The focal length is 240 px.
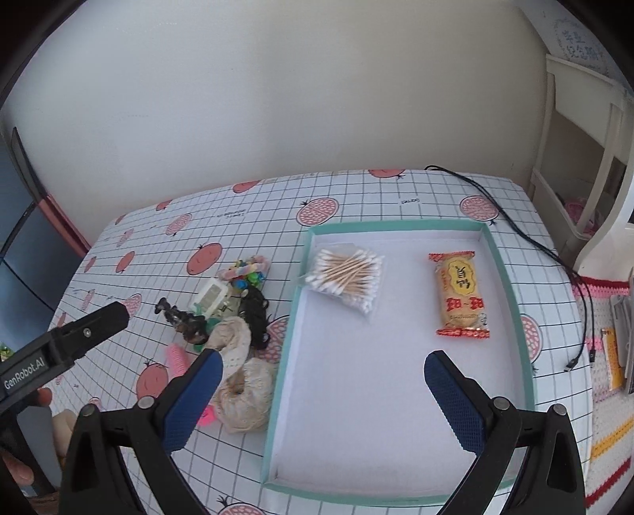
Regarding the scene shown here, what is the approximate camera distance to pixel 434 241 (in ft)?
0.93

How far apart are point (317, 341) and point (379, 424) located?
10.4 centimetres

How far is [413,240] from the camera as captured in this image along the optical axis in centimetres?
28.9

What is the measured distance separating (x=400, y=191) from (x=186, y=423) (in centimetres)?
40.1

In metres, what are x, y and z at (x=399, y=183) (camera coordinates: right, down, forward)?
(0.132, -0.164, 0.378)

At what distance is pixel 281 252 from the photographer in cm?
33.6

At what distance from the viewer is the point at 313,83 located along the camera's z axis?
1.168ft

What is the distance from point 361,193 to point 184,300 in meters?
0.33

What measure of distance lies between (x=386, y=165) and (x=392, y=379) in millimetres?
442

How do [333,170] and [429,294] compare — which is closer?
[429,294]

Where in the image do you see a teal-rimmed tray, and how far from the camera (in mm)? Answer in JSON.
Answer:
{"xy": [508, 294], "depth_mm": 201}

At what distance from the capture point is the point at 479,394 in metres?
0.07

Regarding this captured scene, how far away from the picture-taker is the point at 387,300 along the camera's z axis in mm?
252

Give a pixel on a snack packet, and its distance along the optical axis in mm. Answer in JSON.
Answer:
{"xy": [462, 295], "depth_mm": 209}

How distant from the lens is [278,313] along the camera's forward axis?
0.28m

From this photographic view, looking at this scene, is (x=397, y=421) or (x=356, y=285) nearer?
(x=397, y=421)

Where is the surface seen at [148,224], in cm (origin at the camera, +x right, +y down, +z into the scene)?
(-46.4, -14.7, 51.9)

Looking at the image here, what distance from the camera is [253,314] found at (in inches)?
10.02

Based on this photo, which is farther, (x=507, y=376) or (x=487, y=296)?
(x=487, y=296)
